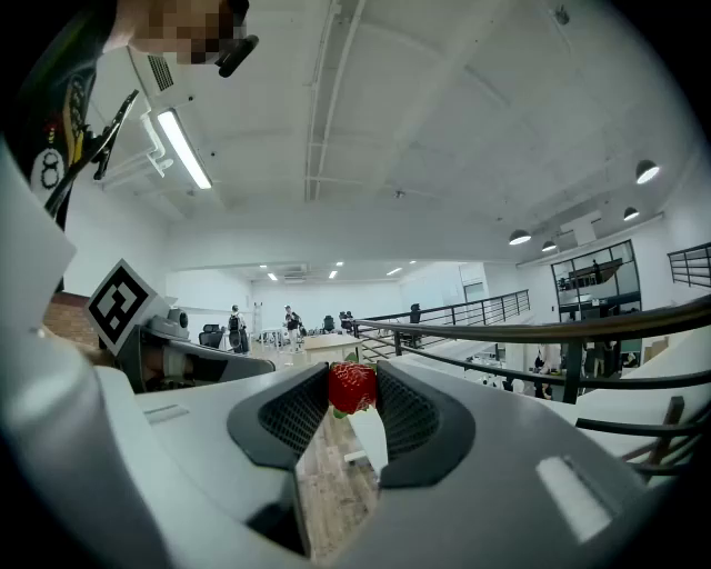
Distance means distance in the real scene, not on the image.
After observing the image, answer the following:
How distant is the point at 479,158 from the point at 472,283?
13.519ft

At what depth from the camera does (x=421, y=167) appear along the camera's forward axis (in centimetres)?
263.9

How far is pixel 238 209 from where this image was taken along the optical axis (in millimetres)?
2707

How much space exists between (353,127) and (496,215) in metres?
4.76

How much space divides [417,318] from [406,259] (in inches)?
52.58

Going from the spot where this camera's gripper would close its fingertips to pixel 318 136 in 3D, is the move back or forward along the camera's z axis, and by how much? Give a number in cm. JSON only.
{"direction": "forward", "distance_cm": 178.3}

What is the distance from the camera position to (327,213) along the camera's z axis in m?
3.15

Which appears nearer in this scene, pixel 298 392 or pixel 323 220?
pixel 298 392

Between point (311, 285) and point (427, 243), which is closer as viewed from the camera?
point (427, 243)

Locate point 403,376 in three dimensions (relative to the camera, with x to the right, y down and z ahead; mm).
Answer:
(25, 48, 76)

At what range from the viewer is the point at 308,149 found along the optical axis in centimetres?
204.2

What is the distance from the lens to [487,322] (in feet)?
13.72

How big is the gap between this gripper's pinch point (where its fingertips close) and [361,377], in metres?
0.02

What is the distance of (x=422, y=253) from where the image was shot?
143.81 inches

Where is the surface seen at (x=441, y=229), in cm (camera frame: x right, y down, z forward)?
(220.8, -129.2, 381.2)

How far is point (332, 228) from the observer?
316.1 centimetres

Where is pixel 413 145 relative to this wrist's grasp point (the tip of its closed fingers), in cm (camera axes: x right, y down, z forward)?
(99.1, -228.0, 209.1)

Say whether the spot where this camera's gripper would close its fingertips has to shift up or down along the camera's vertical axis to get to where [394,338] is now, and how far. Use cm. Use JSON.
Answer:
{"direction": "down", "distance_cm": 53.0}

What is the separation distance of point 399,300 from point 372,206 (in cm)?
426.2

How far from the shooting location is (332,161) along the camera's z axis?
238.6 cm

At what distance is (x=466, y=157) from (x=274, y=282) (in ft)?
21.35

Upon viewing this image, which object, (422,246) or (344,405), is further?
(422,246)

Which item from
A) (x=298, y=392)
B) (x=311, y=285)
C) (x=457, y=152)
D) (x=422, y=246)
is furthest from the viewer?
(x=311, y=285)

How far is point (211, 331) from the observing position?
254.6cm

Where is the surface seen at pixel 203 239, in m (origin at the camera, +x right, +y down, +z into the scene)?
(-2.835, -0.782, 2.474)

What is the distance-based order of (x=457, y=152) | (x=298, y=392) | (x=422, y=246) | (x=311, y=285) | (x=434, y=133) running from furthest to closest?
(x=311, y=285), (x=422, y=246), (x=457, y=152), (x=434, y=133), (x=298, y=392)

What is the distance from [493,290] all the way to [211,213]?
25.687ft
